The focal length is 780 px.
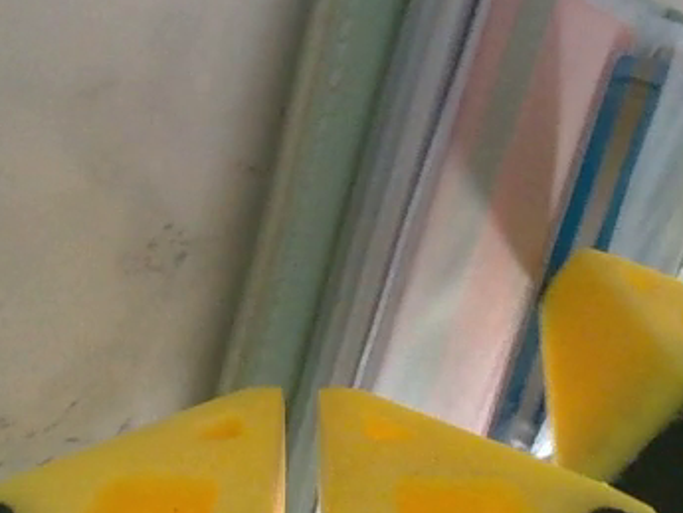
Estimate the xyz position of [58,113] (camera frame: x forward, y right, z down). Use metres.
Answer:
(0.074, -0.028, -0.014)

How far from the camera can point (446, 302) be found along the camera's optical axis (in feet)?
0.390

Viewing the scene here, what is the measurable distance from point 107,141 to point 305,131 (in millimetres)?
27

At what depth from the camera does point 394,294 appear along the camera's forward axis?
0.358ft

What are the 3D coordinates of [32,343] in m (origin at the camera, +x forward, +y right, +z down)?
(0.083, -0.034, 0.009)

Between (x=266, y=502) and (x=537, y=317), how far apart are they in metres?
0.087

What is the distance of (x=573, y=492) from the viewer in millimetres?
70

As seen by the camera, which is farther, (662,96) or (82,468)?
(662,96)

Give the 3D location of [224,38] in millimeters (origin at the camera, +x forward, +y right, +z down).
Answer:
(85, -13, -25)

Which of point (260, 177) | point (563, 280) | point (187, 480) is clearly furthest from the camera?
point (563, 280)

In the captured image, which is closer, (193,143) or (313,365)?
(193,143)

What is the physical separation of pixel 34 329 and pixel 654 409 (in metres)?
0.083

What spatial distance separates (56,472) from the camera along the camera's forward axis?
7.0 centimetres

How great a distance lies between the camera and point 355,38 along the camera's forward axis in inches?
3.73

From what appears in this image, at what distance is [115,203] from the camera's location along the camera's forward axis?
0.084m

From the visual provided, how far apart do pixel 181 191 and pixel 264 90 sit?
0.052 ft

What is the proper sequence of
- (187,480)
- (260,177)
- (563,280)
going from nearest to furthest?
(187,480) → (260,177) → (563,280)

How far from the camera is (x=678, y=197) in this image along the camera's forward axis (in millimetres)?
174

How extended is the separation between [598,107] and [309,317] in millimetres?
64

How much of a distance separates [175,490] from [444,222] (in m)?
0.056

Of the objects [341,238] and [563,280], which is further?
[563,280]

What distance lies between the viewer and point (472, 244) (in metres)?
0.118

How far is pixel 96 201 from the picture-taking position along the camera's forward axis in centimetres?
8.2
